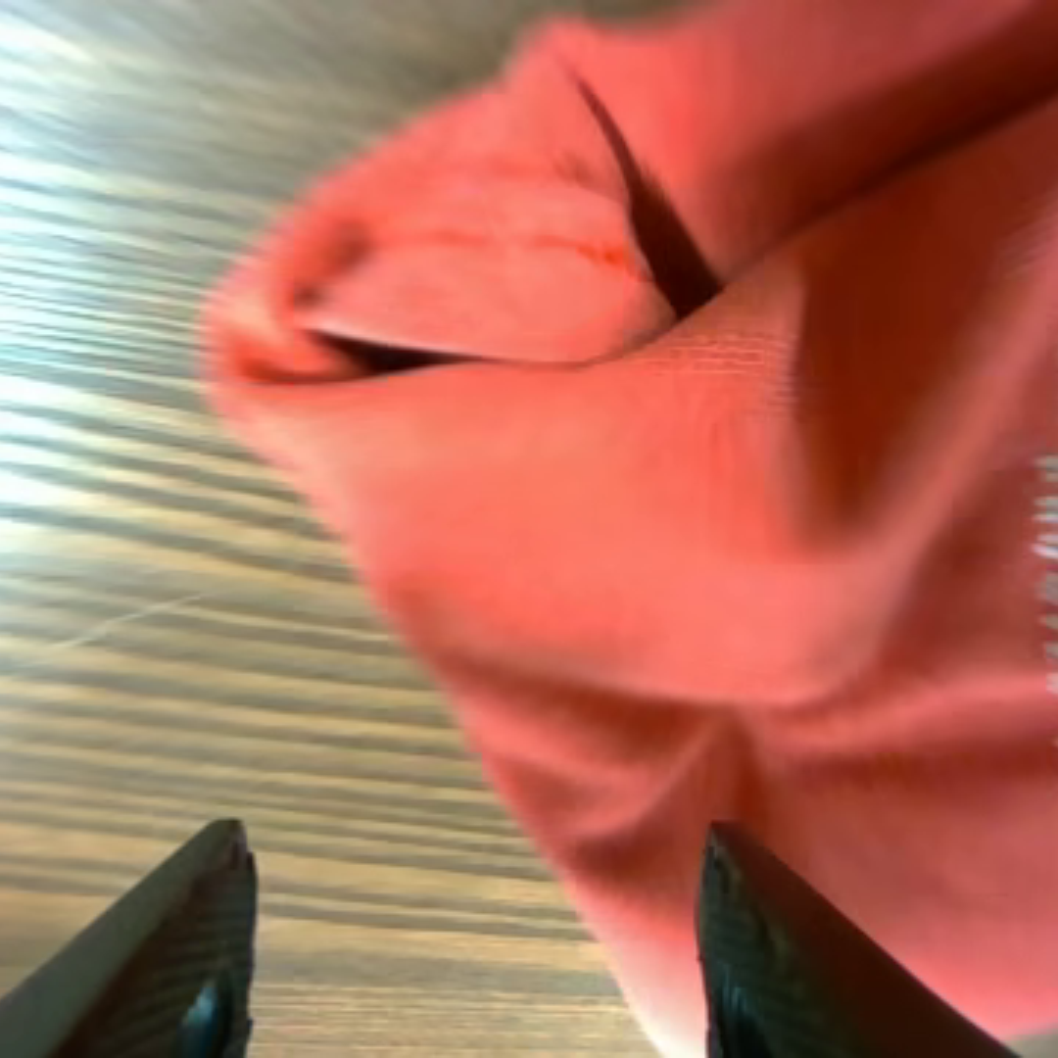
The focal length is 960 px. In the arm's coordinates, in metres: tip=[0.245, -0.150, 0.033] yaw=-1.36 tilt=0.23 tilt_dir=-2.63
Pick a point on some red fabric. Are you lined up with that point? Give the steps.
Red fabric: pixel (818, 368)
Going straight down, the gripper lands at: (455, 572)
Error right in the picture ≈ 0.044 m
Error up in the picture ≈ 0.032 m
Picture right, in the arm's axes = (cos(yaw), sin(yaw)) = (cos(-1.36), sin(-1.36)) = (0.209, -0.978)
Picture up, in the arm's axes = (-sin(yaw), cos(yaw)) = (0.978, 0.209)
Move = error right · picture right + error up · picture up = 0.044 · (0.209, -0.978) + 0.032 · (0.978, 0.209) = (0.040, -0.036) m
Goal = tip + move = (0.245, -0.150) + (0.040, -0.036) = (0.285, -0.186) m
Distance to move = √(0.040² + (-0.036)²) = 0.054 m
Lined up (within 0.02 m)? 0.054 ≥ 0.02, so no
